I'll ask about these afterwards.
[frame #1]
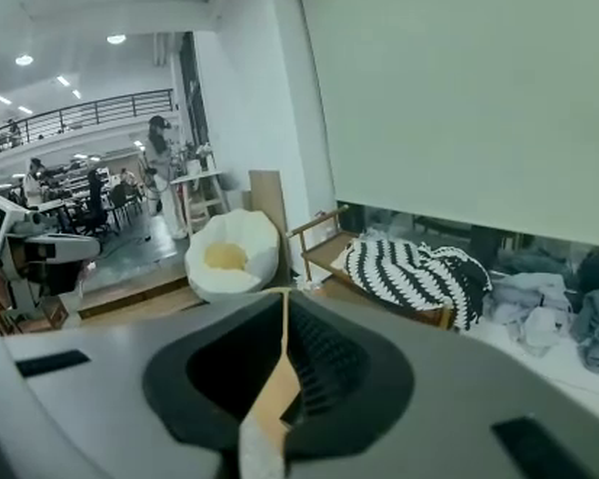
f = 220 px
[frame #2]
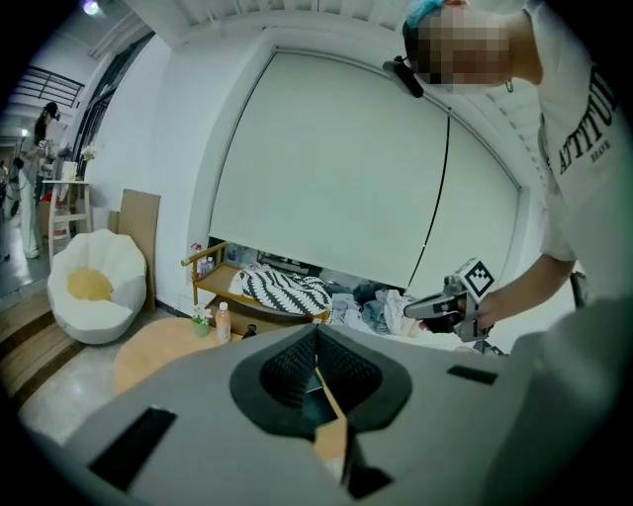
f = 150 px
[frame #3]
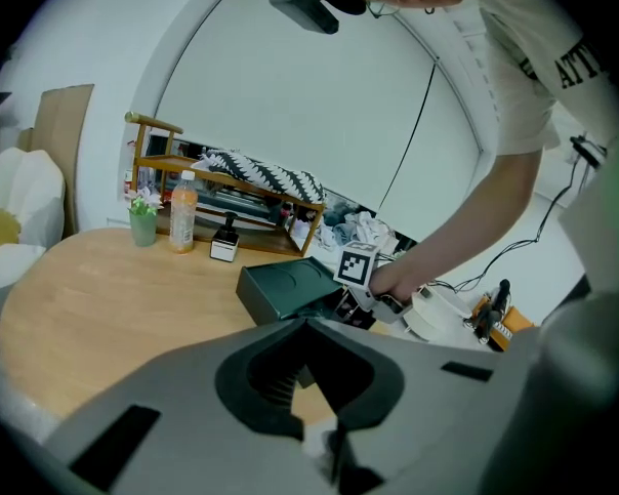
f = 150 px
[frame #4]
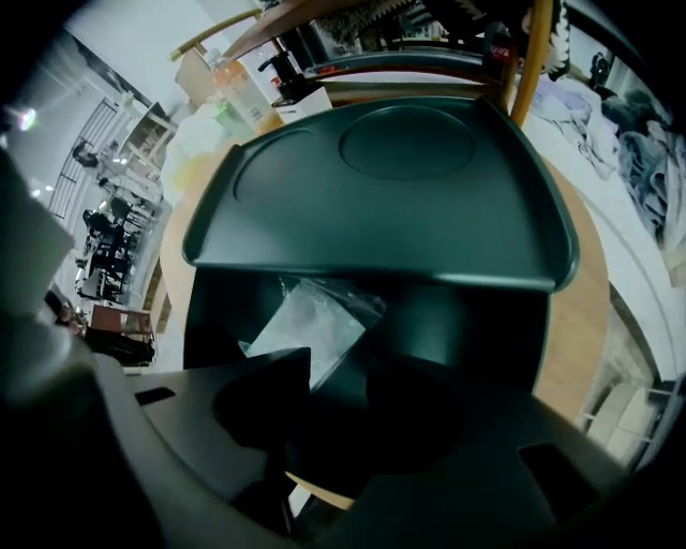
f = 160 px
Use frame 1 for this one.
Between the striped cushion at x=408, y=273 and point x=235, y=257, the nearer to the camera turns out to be the striped cushion at x=408, y=273.
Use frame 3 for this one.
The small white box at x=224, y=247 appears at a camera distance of 40 cm.
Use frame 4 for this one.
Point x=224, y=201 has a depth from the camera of 13 cm.
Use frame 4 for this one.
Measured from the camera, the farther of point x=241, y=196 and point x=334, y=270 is point x=241, y=196.
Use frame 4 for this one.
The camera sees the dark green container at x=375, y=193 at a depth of 8 cm.
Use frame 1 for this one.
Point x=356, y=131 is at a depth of 114 cm.
